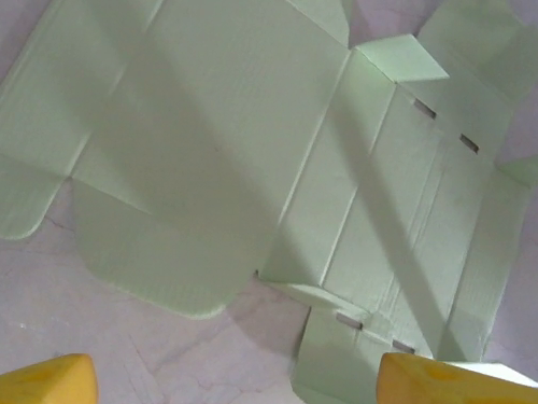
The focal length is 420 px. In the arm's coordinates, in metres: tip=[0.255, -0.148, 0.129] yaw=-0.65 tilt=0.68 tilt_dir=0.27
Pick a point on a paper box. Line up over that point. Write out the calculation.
Paper box: pixel (230, 144)
Where the gripper would land: (127, 311)
Error right in the image ~ 0.050 m
Error up in the image ~ 0.081 m
Image right, in the arm's axes = (cos(yaw), sin(yaw)) = (cos(-0.65), sin(-0.65)) = (0.796, -0.605)
Image up, in the arm's axes = (-sin(yaw), cos(yaw)) = (0.605, 0.796)
Move = error right * image right + error up * image up = 0.050 * (0.796, -0.605) + 0.081 * (0.605, 0.796) = (0.089, 0.034) m
Goal = tip + move = (0.255, -0.148) + (0.089, 0.034) = (0.344, -0.114) m
Distance to move = sqrt(0.089**2 + 0.034**2) = 0.095 m
Already lined up (within 0.02 m)? 0.095 >= 0.02, so no
